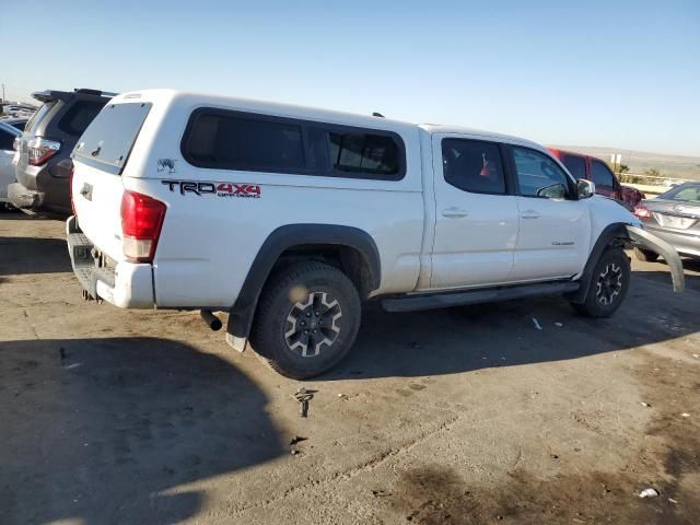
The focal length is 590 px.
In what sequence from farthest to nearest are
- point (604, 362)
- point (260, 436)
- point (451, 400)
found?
point (604, 362), point (451, 400), point (260, 436)

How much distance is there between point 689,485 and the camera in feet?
11.3

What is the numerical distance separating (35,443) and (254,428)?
3.97 feet

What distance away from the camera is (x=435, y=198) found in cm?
482

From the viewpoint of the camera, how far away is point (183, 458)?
3.23m

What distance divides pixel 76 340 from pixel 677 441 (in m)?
4.53

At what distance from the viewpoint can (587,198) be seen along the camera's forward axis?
6305 mm

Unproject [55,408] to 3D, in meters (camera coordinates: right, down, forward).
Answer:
(-1.83, 0.90, 3.63)

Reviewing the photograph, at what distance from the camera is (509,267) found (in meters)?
5.54

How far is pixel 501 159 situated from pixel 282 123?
7.84 ft

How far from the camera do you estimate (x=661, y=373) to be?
5.26 metres

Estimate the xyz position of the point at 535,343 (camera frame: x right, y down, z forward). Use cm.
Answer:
(181, 80, 574)

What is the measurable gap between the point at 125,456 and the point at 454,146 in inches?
139

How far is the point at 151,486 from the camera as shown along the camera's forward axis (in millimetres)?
2957

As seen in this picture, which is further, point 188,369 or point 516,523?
point 188,369

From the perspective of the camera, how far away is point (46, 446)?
3.21m

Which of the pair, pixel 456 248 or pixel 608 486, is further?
pixel 456 248

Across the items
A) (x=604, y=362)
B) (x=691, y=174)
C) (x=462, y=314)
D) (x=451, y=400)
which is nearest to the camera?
(x=451, y=400)

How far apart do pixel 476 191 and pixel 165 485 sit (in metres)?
3.48

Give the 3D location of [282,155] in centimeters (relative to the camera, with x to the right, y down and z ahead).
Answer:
(-47, -74, 406)

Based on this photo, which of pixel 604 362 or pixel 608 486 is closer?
pixel 608 486

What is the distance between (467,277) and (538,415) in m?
1.44

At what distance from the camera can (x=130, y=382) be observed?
161 inches
